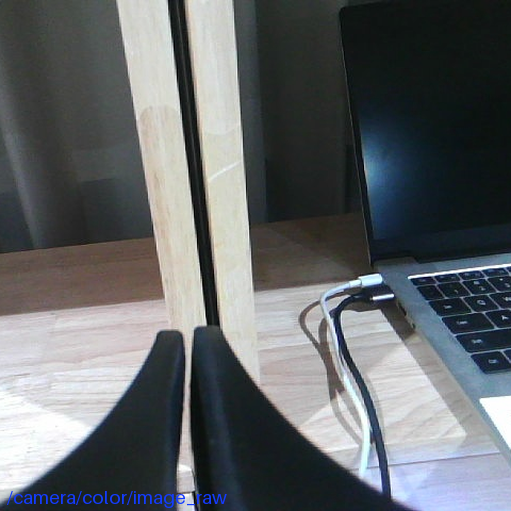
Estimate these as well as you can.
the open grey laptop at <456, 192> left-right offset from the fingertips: right by 0.226m
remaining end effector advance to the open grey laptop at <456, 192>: 0.316m
